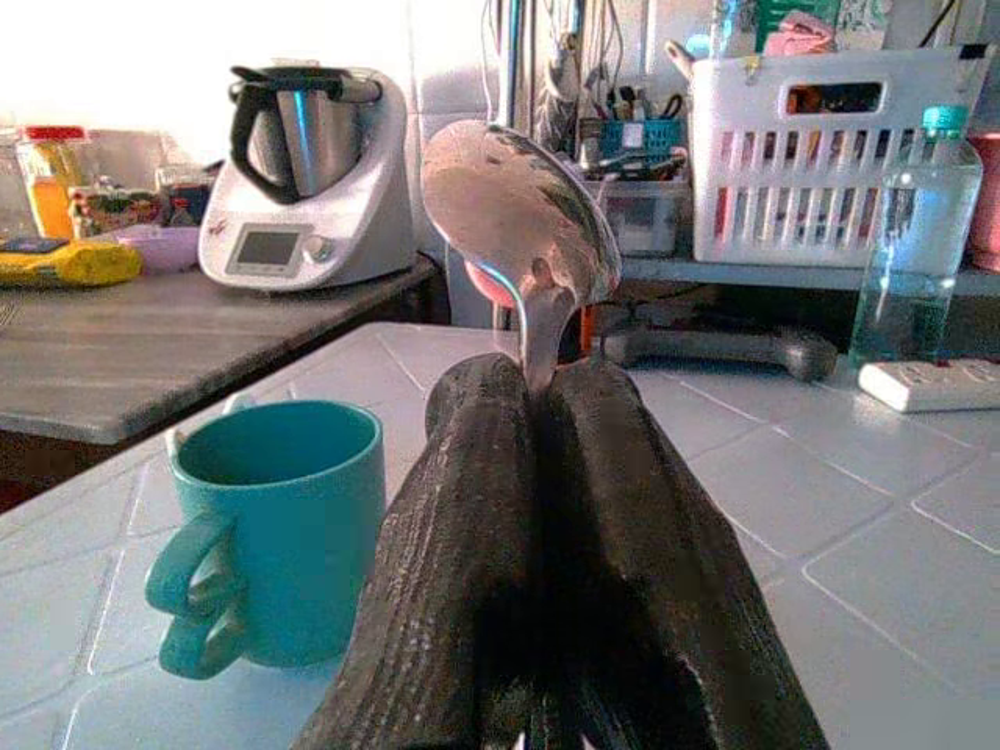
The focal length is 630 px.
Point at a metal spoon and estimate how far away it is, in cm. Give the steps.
Position in the image: (514, 213)
Opposite edges: (466, 274), (593, 197)
Apparent span = sqrt((593 - 466)^2 + (274 - 197)^2) = 149 px
True span: about 3.0 cm
Distance from the camera = focal length * true span / apparent span = 630 * 3.0 / 149 = 12.7 cm
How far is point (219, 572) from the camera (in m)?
0.22
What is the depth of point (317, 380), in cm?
58.5
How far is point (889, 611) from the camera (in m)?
0.29
